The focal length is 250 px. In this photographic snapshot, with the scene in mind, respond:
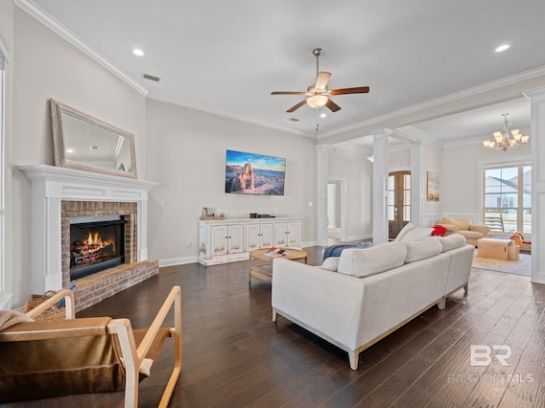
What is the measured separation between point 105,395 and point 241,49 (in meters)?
3.61

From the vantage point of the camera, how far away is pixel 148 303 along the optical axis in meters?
2.94

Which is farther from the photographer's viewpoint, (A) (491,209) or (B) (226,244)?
(A) (491,209)

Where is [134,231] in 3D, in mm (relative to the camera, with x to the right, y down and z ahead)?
(-2213, 437, 3942)

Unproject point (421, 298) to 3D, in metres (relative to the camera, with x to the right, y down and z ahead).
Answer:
(1.42, 0.91, 2.51)

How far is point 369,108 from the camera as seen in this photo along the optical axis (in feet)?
17.5

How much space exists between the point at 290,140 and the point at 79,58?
4.68 metres

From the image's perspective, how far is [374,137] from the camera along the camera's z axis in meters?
5.98

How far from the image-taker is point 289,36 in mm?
3036

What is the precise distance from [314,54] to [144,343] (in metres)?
3.62

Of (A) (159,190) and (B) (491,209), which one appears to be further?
(B) (491,209)

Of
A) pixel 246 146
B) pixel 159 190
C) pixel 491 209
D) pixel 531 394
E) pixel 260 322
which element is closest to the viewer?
pixel 531 394

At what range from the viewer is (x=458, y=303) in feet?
10.4

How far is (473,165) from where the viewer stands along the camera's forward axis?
25.7 ft

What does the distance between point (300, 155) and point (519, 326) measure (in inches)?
209

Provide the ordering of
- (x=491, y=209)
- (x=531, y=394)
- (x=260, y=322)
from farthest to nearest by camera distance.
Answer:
(x=491, y=209) → (x=260, y=322) → (x=531, y=394)

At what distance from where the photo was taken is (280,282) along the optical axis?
2.46 m

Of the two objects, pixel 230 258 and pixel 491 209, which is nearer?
pixel 230 258

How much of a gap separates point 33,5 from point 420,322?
5.10m

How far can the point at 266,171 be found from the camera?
20.0 ft

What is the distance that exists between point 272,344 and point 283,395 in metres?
0.57

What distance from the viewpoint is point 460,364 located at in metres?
1.97

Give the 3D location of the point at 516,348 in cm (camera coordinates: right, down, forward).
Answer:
(202, 120, 222)
